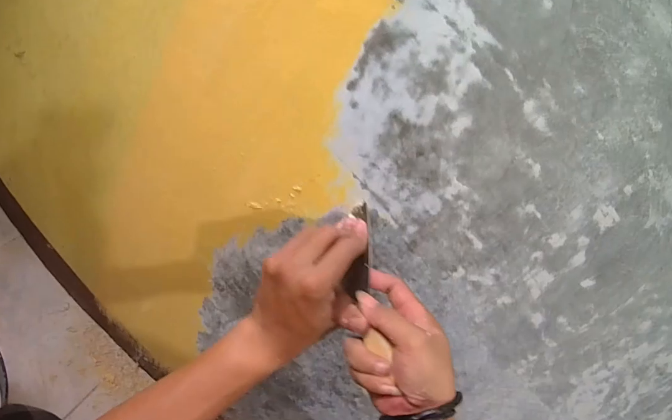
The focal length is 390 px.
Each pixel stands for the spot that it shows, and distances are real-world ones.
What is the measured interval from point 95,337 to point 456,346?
2.348 feet

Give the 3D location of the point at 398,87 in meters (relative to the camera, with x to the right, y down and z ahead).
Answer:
(0.055, -0.102, 0.310)

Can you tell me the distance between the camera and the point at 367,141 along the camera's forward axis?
0.340 m

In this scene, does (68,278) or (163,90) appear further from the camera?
(68,278)

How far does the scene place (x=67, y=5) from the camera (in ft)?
1.232

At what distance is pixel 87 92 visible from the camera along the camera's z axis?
0.431 metres

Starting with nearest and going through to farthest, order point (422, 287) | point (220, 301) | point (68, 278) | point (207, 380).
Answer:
point (207, 380)
point (422, 287)
point (220, 301)
point (68, 278)

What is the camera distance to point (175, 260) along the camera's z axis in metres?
0.498

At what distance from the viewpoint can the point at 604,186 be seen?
27.9 centimetres

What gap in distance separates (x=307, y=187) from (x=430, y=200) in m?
0.122

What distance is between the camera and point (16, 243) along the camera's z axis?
0.658 metres

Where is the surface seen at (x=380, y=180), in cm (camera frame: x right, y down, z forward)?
(4.1, -2.7, 35.3)

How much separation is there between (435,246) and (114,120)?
42.4 cm

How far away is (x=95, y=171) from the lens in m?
0.491

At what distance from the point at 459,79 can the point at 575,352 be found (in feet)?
1.055

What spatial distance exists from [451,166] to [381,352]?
0.545ft

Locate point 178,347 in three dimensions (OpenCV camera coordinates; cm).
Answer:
(-26.4, 23.9, 59.0)

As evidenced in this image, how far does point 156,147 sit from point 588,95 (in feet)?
1.524

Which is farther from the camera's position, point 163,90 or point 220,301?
point 220,301

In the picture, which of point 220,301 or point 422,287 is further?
point 220,301

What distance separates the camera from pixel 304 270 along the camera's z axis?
302 millimetres

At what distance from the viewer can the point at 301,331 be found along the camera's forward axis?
0.315m

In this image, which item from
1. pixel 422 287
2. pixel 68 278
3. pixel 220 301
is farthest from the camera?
pixel 68 278
